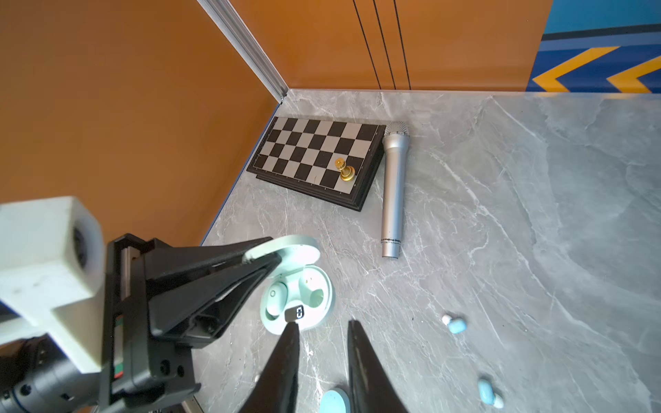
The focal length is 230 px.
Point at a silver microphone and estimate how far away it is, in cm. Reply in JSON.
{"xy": [393, 189], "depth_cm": 38.9}
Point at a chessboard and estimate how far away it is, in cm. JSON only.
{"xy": [314, 153], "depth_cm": 49.7}
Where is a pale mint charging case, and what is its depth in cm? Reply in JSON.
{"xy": [324, 307], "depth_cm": 16.0}
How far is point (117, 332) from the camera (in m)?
0.13
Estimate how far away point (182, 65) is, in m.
0.54
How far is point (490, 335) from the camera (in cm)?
28.8
